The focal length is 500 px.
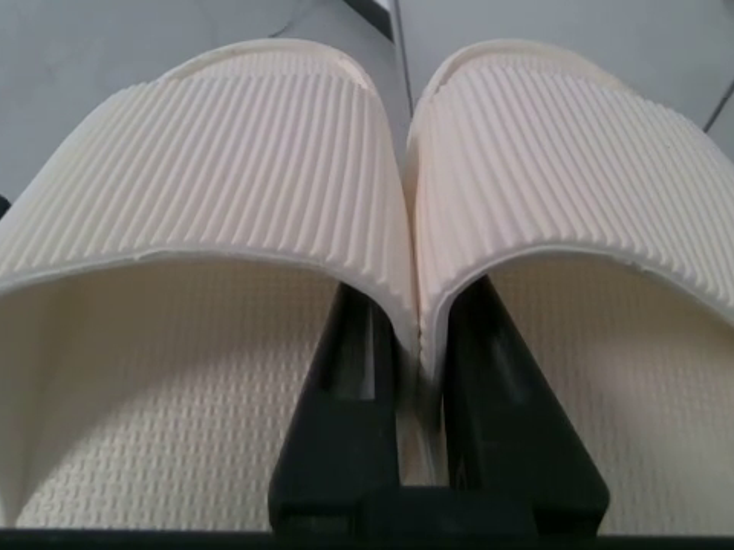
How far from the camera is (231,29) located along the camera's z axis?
1.23 meters

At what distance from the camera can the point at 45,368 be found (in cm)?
12.8

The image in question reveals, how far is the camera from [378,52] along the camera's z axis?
1.10 metres

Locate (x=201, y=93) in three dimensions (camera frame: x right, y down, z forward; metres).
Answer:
(-0.046, -0.050, 0.139)

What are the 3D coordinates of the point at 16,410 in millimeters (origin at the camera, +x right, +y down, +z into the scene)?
(-87, 33, 124)

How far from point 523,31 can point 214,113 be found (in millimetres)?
260

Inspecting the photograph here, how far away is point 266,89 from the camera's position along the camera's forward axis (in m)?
0.14

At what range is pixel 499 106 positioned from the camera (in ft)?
0.45

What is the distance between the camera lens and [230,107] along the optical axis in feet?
0.43

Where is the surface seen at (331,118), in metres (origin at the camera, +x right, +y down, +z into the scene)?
(-0.009, -0.041, 0.132)

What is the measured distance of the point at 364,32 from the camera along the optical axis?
1134 mm

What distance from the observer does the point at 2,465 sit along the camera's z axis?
0.12 metres

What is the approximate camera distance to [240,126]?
0.409 ft
